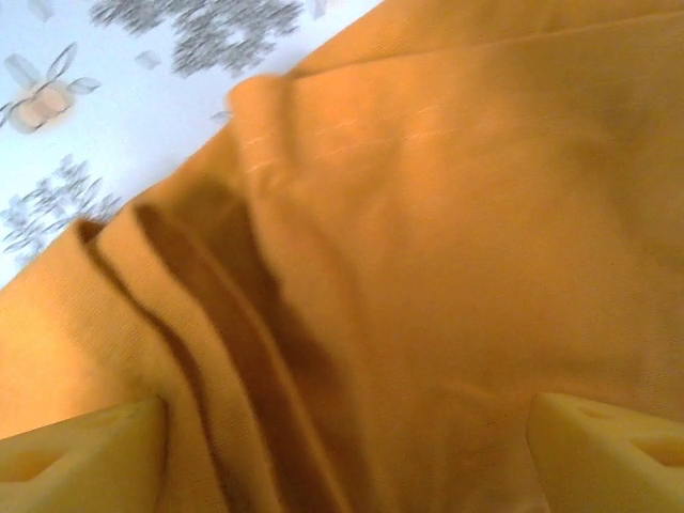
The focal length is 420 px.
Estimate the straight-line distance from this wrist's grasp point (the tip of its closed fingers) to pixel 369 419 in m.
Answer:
0.016

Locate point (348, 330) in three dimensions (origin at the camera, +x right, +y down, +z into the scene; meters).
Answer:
(0.001, 0.019, 0.108)

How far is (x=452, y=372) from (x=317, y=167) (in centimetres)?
6.5

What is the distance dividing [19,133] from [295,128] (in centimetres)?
7.9

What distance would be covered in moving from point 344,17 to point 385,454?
12.8 centimetres

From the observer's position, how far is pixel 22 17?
0.119m

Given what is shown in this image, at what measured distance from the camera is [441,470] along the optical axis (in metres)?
0.109

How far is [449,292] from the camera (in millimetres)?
114

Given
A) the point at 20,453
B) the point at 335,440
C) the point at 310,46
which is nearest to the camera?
the point at 20,453

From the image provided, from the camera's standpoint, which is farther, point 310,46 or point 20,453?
point 310,46

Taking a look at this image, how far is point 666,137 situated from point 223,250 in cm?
13.1

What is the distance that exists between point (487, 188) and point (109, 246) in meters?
0.097

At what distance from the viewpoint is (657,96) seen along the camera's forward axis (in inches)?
4.75

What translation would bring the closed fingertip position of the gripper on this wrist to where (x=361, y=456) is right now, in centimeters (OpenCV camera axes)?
(0.3, 1.5, 1.2)

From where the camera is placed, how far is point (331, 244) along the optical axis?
11.0cm

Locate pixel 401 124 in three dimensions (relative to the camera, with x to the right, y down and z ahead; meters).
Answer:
(0.015, -0.036, 0.113)

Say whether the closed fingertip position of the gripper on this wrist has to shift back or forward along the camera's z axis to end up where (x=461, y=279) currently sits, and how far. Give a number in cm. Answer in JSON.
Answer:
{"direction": "forward", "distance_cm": 2.1}

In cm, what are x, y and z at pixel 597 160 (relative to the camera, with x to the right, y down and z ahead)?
(7.4, -2.8, 12.0)

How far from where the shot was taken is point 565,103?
0.391 ft

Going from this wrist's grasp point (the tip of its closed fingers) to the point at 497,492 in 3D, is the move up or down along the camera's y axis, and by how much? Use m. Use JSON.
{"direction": "down", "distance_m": 0.027}

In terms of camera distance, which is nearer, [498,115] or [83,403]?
[83,403]

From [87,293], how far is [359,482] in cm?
7.8

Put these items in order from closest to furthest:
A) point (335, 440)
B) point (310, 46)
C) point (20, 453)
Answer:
1. point (20, 453)
2. point (335, 440)
3. point (310, 46)

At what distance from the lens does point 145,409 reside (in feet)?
0.275

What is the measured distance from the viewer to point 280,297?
0.107m

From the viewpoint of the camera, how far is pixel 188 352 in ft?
0.293
